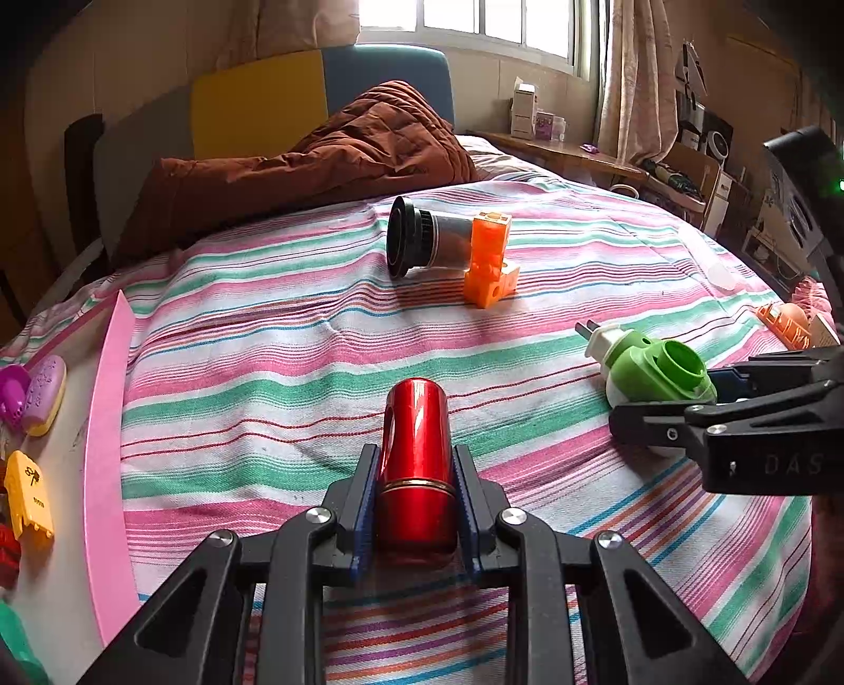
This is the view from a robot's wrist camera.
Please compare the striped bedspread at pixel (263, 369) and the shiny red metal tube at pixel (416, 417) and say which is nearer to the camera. The shiny red metal tube
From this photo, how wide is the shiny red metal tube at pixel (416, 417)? Roughly 2.4 cm
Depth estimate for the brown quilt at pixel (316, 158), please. Roughly 30.2 cm
